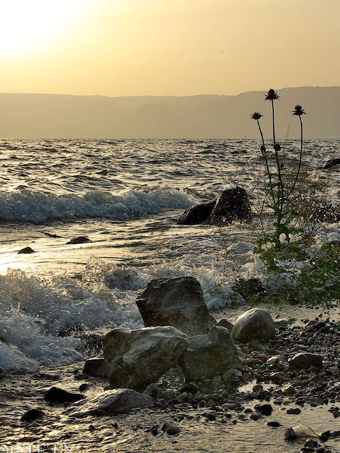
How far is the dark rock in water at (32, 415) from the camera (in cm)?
336.5
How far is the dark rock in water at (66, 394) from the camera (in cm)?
364.5
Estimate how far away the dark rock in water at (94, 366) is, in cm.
413.3
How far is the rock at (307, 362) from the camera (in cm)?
388.3
